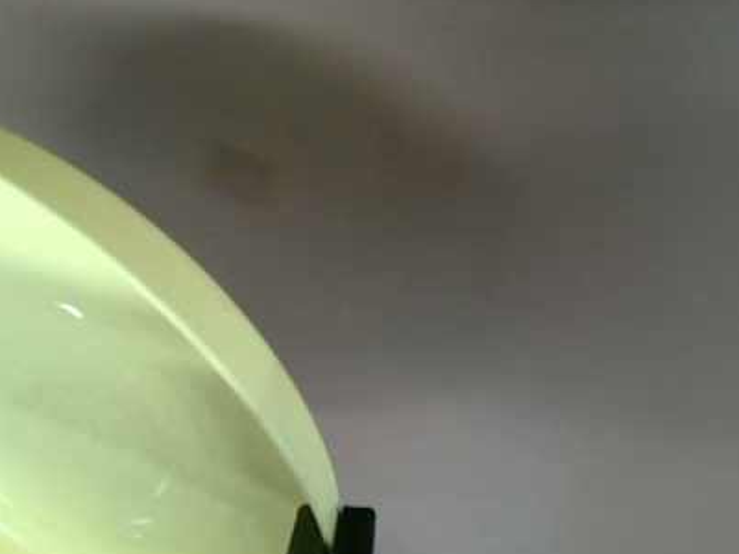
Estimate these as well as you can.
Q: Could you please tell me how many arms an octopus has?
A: An octopus has eight arms.
Q: Order the point at <503, 143> and the plate near <34, 399> by distance to the camera: which is closest?
A: The plate near <34, 399>.
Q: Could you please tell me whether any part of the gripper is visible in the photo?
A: Yes, the dark tips of the gripper are visible.
Q: what is distance of the point at <80, 211> to the camera
A: 12 centimeters.
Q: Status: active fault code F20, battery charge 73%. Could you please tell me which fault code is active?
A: F20
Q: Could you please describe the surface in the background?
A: A plain, greyish surface
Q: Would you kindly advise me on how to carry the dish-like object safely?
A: Please grip its rim firmly but gently, and keep it level so that it doesn't slip or tip.
